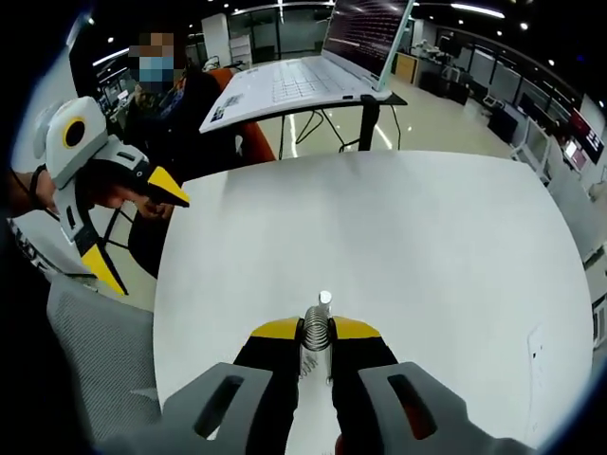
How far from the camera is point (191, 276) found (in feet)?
0.783

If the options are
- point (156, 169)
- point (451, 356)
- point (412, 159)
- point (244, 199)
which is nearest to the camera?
point (156, 169)

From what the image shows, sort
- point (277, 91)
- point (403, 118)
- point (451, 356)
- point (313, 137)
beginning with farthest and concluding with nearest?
point (403, 118) → point (313, 137) → point (277, 91) → point (451, 356)

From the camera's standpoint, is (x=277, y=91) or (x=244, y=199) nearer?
(x=277, y=91)

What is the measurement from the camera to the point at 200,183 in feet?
1.129

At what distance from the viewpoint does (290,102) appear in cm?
21.1

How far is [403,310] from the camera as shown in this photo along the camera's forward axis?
20.6cm

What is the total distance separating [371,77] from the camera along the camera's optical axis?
20.5 centimetres

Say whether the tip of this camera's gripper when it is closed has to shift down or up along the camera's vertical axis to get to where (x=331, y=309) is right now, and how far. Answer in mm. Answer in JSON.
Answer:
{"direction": "down", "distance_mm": 26}

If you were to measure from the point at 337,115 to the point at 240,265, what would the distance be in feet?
7.961

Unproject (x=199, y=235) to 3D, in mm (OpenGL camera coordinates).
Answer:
(-172, -6, -276)

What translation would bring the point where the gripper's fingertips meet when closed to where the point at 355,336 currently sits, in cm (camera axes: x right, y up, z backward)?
(1.6, 1.3, 4.4)

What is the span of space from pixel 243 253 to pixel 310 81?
11.05 inches

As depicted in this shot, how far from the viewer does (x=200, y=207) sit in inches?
12.16

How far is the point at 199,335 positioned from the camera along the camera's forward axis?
0.639ft

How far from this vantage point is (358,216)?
0.284 m

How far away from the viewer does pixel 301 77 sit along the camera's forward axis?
268 mm

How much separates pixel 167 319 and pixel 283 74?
456 mm

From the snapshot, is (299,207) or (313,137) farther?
(313,137)

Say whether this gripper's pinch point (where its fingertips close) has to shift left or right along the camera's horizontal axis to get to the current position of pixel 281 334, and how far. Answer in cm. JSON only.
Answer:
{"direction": "left", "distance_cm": 1.8}

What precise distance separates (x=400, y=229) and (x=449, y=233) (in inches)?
3.44

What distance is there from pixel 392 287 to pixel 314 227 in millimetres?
130

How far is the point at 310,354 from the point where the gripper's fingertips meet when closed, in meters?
0.092

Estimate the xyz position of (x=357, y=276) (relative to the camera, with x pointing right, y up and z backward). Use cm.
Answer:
(5.5, -5.4, -23.4)

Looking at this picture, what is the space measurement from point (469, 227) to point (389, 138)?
192.4cm

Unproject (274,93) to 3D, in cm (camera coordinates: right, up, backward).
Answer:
(-5.3, 19.8, -23.5)

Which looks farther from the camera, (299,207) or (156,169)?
(299,207)
